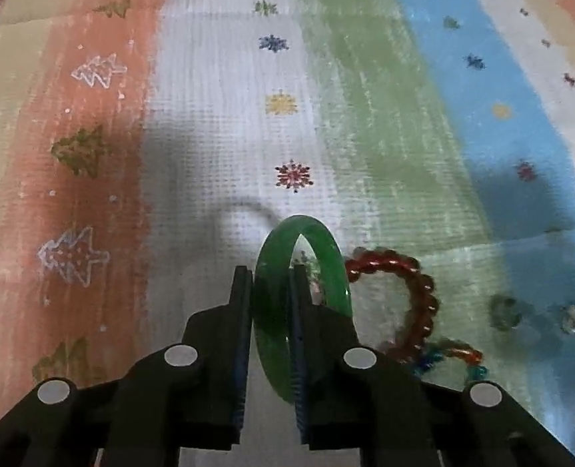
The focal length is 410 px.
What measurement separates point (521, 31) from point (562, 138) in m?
0.16

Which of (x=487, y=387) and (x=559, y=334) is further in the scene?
(x=559, y=334)

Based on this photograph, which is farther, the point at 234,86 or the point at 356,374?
the point at 234,86

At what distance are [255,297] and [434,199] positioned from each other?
18.2 centimetres

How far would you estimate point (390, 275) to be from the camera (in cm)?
23.4

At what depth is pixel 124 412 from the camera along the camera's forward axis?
0.07 m

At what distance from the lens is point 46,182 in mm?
223

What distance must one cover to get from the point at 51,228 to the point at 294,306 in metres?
0.18

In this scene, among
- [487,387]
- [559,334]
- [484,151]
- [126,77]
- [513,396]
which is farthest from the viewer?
[484,151]

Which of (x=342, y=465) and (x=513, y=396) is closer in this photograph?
(x=342, y=465)

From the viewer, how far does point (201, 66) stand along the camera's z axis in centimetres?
27.7

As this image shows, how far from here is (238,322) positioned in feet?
0.32

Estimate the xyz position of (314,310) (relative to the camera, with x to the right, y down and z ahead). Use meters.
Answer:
(0.007, 0.019, 0.101)

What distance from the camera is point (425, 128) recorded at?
0.29 m

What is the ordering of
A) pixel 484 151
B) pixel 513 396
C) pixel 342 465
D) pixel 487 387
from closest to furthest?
1. pixel 487 387
2. pixel 342 465
3. pixel 513 396
4. pixel 484 151

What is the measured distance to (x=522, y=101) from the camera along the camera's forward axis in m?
0.32

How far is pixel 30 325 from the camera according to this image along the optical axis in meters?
0.19

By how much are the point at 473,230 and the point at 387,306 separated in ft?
0.28

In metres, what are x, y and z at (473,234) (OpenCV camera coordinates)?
(0.124, 0.004, 0.255)

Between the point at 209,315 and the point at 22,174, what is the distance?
0.20 m

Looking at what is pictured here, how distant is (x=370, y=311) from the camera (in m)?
0.22

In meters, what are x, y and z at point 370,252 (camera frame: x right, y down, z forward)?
(0.049, 0.012, 0.239)
